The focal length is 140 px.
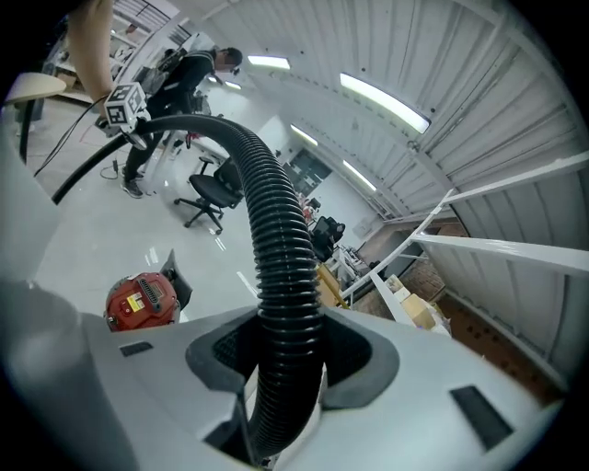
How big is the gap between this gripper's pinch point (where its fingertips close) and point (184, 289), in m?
0.66

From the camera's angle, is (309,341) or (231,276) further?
(231,276)

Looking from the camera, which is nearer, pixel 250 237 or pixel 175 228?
pixel 175 228

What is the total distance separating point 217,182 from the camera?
1516 mm

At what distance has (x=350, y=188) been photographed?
4391 mm

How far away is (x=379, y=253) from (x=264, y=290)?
2.25 m

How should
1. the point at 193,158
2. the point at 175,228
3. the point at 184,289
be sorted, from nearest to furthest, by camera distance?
the point at 184,289 → the point at 175,228 → the point at 193,158

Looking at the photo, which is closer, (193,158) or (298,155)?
(193,158)

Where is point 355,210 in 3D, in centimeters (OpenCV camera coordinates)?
(209.0, -101.0, 439.9)

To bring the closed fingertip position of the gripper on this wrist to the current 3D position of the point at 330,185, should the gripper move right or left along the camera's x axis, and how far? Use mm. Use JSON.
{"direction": "right", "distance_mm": 1302}

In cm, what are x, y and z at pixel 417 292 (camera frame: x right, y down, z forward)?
(130.8, 54.6, 113.6)

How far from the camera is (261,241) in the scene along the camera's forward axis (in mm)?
83

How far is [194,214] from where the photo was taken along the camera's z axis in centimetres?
147.2

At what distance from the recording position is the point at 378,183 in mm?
3178

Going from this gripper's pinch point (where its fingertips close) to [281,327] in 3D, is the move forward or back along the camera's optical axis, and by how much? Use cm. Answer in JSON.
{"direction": "back", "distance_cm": 3.6}

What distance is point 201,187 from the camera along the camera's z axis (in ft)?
3.84

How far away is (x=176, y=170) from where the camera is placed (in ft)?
5.66

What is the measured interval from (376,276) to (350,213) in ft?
13.16

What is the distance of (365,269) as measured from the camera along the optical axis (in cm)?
206.1

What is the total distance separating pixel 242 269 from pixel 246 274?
7.6cm

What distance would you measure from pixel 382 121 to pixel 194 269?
2.99m

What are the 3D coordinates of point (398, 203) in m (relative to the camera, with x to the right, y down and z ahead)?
(2.727, -0.954, 3.082)

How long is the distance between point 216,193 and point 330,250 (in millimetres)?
2500

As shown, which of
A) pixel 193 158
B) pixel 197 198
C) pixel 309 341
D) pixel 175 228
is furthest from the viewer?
pixel 193 158

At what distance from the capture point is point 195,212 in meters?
1.51

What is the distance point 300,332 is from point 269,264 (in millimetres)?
42

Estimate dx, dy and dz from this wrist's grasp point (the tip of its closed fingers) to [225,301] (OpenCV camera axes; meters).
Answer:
(-0.562, 0.456, 0.940)
